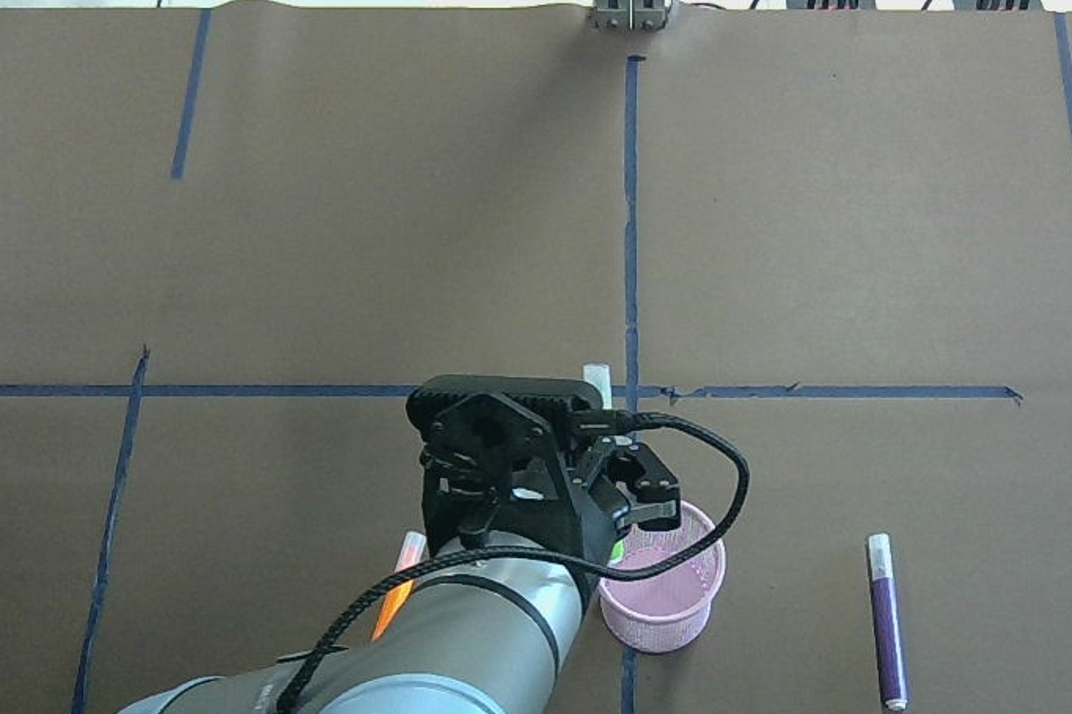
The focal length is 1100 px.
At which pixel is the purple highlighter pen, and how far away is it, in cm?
(881, 548), 85.1 cm
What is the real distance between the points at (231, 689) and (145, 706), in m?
0.046
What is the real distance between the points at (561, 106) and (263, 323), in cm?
33.1
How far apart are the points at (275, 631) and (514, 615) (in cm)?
43.6
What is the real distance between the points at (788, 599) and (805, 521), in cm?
6.6
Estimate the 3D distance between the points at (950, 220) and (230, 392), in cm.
62.6
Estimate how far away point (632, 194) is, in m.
0.969
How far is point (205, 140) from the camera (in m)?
0.972
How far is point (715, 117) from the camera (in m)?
0.995
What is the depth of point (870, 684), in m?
0.814
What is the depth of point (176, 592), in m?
0.831
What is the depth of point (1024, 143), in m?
0.987
